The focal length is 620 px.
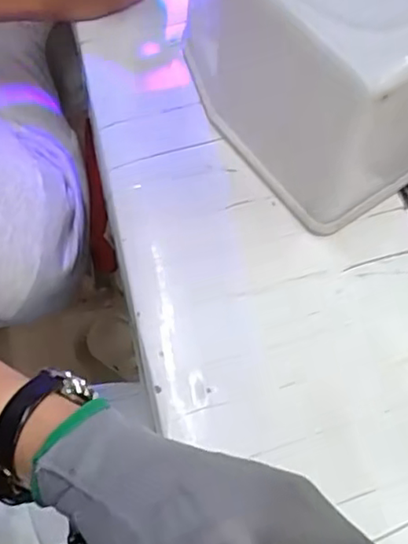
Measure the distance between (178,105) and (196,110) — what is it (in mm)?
19

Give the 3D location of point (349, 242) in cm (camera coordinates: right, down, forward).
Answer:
(11.4, -2.3, 48.3)

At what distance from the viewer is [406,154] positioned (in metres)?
0.464

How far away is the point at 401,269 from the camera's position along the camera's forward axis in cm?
47.5

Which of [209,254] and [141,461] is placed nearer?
[141,461]

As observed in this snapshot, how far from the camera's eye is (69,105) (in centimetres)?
100.8

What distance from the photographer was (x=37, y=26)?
739 mm

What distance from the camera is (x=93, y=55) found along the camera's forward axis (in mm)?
563

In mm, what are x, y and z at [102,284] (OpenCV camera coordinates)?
(-206, 25, 1283)

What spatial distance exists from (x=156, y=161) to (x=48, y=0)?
0.617 feet

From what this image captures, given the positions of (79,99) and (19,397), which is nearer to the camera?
(19,397)

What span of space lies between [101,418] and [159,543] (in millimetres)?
57

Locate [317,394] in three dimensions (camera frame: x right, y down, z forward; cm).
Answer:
(7.8, 8.4, 43.3)

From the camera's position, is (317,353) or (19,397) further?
(317,353)

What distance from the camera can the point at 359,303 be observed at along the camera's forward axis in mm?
461

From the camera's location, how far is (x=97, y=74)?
555 millimetres

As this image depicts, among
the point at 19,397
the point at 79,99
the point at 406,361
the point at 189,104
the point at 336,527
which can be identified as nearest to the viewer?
the point at 336,527

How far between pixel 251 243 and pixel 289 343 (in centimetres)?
8.6

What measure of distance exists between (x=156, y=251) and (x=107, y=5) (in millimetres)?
261

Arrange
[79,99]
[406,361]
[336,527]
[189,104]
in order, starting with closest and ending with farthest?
[336,527]
[406,361]
[189,104]
[79,99]

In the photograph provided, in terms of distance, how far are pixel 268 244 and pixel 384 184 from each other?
0.347 feet

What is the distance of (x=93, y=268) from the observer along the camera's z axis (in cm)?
126.8

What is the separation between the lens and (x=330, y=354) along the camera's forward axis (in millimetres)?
444
